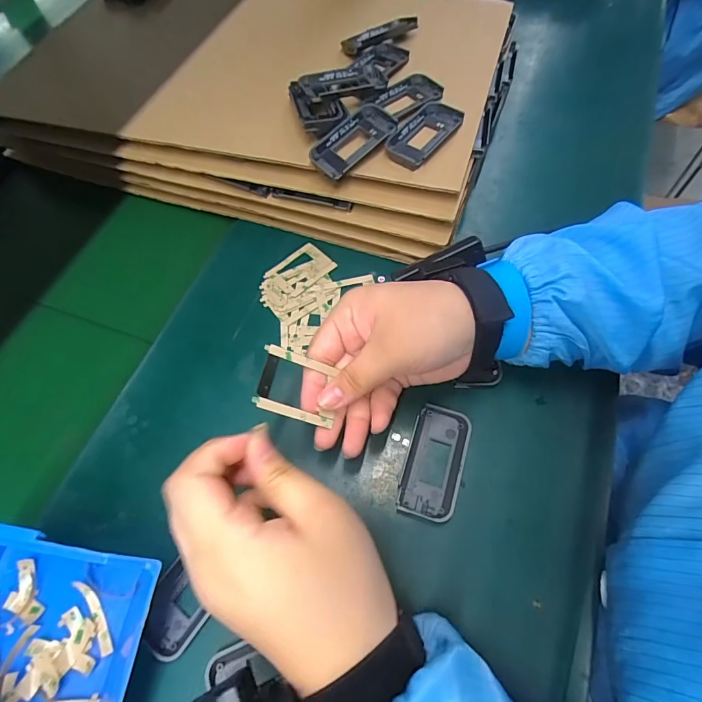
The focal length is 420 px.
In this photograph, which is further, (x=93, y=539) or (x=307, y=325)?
(x=307, y=325)

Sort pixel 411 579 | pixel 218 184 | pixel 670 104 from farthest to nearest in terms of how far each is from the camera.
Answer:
pixel 670 104 > pixel 218 184 > pixel 411 579

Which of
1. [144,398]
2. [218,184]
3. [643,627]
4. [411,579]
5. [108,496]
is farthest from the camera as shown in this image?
[218,184]

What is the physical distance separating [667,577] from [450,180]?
0.951 ft

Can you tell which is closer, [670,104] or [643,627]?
[643,627]

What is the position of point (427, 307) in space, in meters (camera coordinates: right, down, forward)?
(0.045, -0.026, 0.247)

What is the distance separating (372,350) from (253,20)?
396 mm

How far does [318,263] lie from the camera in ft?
1.22

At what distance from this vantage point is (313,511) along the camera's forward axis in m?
0.20

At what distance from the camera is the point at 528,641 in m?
0.25

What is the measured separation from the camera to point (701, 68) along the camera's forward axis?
2.454ft

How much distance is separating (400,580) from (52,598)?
0.712ft

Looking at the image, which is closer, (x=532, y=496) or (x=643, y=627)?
(x=643, y=627)

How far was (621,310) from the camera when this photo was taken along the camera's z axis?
26.2 cm

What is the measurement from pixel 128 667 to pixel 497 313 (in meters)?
0.30

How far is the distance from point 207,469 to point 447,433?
0.17 metres

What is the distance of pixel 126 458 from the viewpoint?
0.994 ft

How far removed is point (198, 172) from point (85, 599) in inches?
13.61

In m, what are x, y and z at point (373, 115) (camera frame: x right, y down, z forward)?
(0.019, -0.201, 0.357)

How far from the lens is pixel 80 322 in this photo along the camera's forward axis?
371 millimetres

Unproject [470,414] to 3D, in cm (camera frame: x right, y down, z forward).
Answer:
(8.7, 4.6, 30.5)

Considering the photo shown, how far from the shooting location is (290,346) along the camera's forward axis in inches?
13.40

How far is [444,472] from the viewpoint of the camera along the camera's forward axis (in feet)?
0.94
